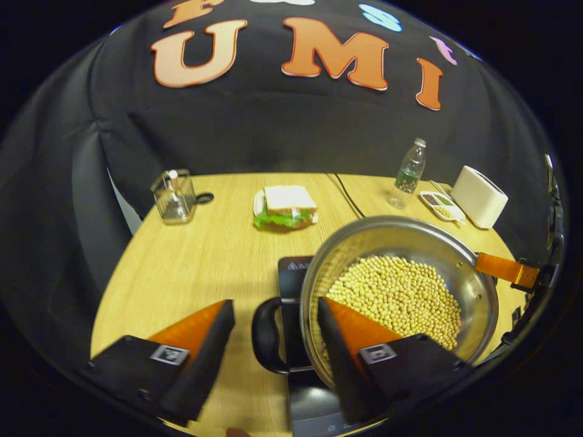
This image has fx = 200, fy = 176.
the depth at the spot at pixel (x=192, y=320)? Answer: Roughly 10 centimetres.
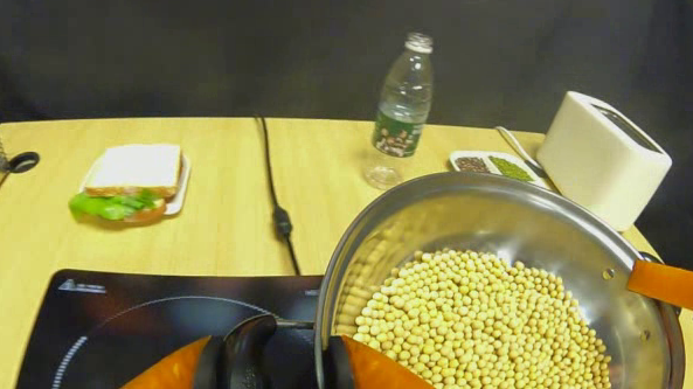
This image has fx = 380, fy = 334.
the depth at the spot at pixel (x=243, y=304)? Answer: Roughly 28 centimetres.
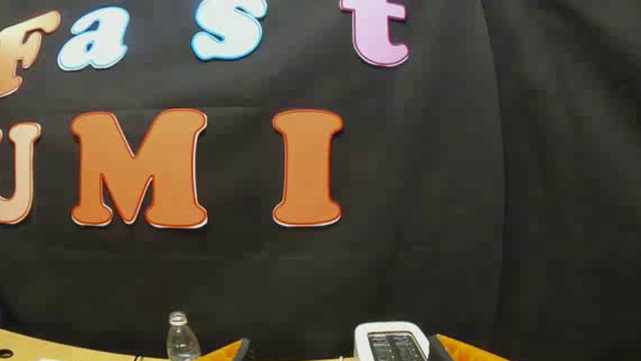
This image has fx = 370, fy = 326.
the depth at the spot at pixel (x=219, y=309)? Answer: Roughly 79 centimetres.
